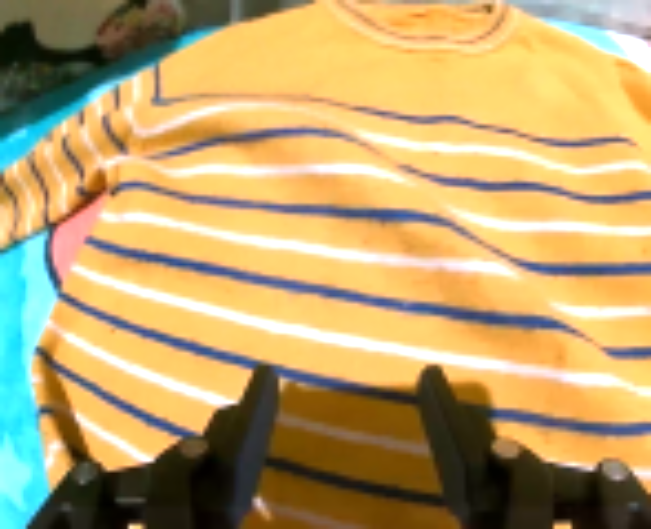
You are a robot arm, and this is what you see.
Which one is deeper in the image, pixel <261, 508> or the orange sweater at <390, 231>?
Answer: orange sweater at <390, 231>
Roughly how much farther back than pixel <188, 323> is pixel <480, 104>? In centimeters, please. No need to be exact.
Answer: 3
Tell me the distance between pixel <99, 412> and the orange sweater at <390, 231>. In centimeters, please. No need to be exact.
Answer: 17
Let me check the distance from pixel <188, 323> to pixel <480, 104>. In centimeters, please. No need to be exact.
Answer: 20
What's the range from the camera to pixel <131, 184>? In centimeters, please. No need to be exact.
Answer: 21
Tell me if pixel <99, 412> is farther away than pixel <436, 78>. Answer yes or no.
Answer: no
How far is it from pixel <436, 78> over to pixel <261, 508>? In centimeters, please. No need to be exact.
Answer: 26
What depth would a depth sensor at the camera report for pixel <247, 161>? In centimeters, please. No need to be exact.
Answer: 20
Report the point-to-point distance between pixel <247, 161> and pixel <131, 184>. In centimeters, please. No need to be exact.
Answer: 8
